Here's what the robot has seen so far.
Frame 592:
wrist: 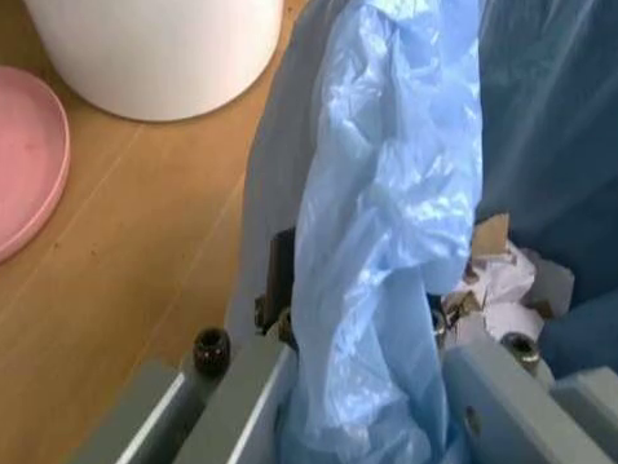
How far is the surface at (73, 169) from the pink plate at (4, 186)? 2.9 inches
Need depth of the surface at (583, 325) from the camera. 8.9 inches
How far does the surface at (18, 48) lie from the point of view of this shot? 22.3 inches
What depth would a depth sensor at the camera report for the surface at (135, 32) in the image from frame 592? 17.8 inches
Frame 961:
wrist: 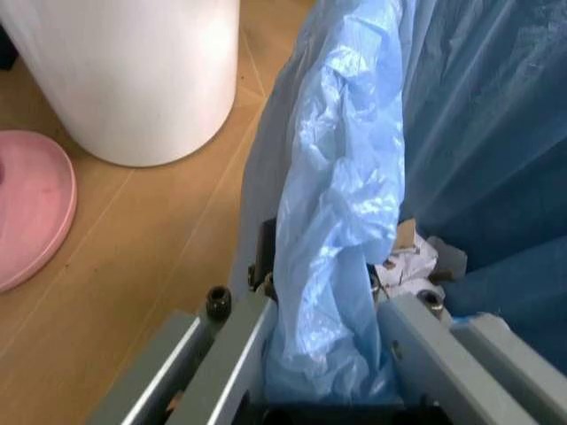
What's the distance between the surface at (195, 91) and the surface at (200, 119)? 2.1 inches
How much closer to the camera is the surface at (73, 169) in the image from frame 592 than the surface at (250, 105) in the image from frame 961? 4.1 inches
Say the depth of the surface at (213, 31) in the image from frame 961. 16.4 inches
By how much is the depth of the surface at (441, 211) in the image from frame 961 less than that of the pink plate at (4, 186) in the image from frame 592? 9.9 inches
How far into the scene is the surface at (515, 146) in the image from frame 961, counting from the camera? 7.2 inches
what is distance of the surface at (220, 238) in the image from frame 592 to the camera 20.0 inches
